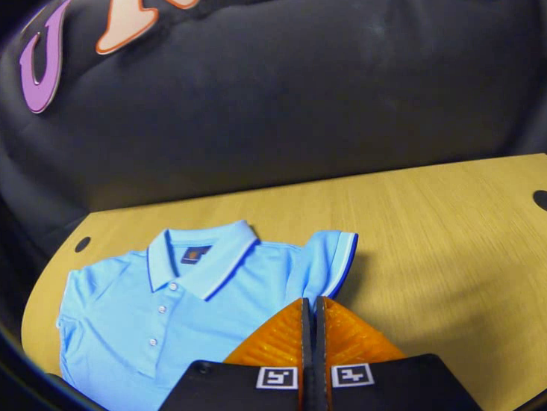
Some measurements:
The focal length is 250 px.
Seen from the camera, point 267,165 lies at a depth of 0.356 metres.
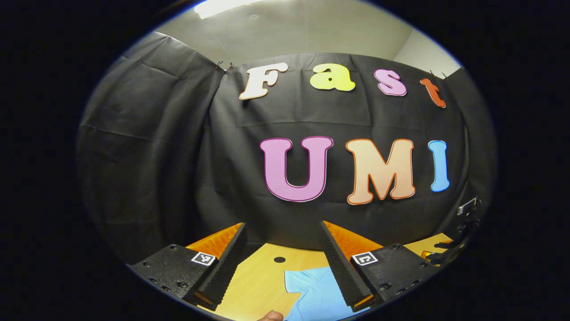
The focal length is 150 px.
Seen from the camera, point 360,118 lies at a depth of 0.526 metres.
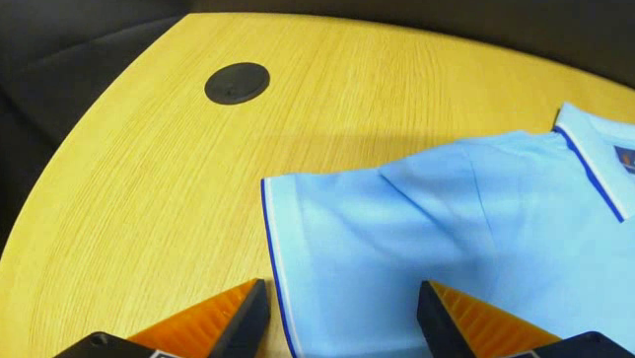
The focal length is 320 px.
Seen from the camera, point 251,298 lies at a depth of 0.127 metres.
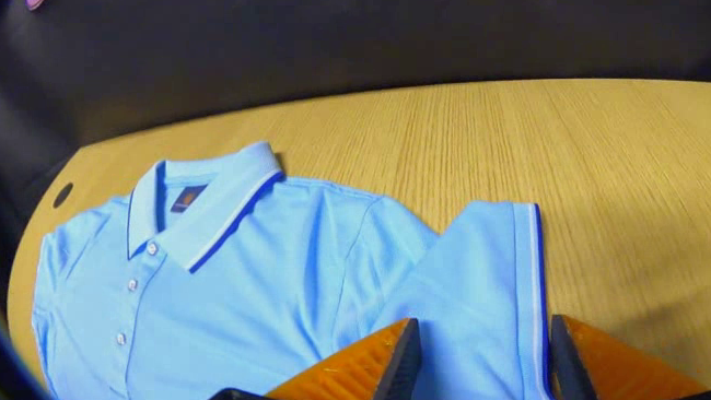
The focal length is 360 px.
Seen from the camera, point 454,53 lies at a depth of 0.280 metres.
